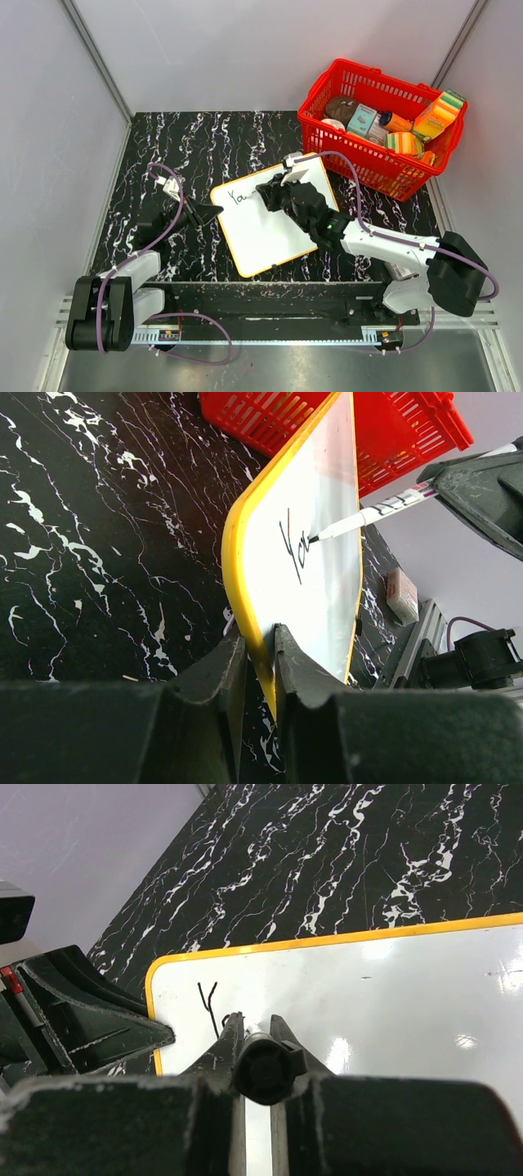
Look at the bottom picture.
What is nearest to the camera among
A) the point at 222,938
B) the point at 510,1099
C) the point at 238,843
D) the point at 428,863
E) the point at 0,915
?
the point at 510,1099

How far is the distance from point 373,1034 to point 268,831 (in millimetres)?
477

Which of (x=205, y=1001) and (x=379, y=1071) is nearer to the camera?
(x=379, y=1071)

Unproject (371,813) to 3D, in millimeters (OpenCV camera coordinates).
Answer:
(164, -262, 487)

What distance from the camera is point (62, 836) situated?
0.539 meters

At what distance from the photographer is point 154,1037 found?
25.4 centimetres

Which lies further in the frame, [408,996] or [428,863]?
[428,863]

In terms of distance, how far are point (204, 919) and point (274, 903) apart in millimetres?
120

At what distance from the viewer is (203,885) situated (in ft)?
1.832

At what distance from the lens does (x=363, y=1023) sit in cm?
19.5

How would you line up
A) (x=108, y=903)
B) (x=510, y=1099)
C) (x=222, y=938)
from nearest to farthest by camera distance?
(x=510, y=1099) < (x=222, y=938) < (x=108, y=903)

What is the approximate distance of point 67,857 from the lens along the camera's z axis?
0.554m

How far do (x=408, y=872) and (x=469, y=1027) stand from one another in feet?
0.991

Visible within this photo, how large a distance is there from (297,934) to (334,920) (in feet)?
0.173

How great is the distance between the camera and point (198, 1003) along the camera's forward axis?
0.798ft

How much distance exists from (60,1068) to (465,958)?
0.287 m

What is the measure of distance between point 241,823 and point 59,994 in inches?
19.61

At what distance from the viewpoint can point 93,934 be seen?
0.622m

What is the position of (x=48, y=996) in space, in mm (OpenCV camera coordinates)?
(-163, 9, 239)

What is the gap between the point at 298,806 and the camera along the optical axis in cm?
56.2

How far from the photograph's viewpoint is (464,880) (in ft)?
1.235

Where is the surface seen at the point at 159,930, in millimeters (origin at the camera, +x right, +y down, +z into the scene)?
(-180, -91, 548)

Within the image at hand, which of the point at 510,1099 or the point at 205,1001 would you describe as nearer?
the point at 510,1099
